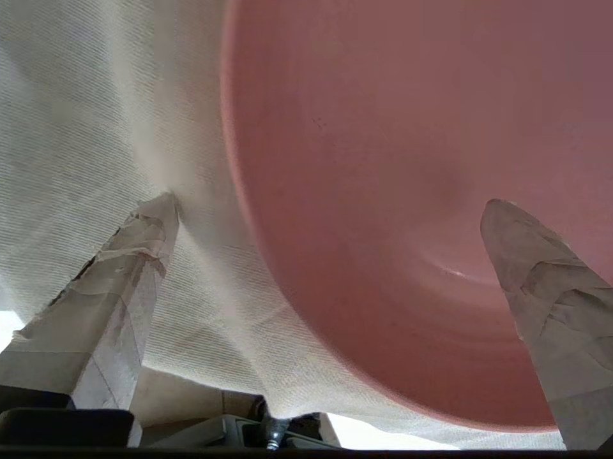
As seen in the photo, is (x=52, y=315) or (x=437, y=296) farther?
(x=437, y=296)

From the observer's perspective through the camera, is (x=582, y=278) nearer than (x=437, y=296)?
Yes

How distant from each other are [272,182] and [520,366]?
0.328 ft

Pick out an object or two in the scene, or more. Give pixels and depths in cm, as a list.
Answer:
- pink plate (462, 159): 13.5 cm

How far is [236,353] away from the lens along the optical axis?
0.142 meters

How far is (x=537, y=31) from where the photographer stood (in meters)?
0.129

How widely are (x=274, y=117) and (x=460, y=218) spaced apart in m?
0.069

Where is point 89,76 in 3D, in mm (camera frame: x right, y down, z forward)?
(-65, -46, 123)

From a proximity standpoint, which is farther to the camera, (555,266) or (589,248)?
(589,248)

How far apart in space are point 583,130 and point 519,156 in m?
0.023

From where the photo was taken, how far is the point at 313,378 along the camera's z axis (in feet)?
0.462

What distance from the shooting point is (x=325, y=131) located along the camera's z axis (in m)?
0.127

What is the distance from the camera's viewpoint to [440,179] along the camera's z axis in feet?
0.445

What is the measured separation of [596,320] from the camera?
78 mm

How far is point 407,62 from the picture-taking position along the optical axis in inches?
4.98

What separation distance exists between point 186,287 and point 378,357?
0.218ft

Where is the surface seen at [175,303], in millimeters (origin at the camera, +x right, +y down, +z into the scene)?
(-44, 25, 140)

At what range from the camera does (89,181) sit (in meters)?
0.128
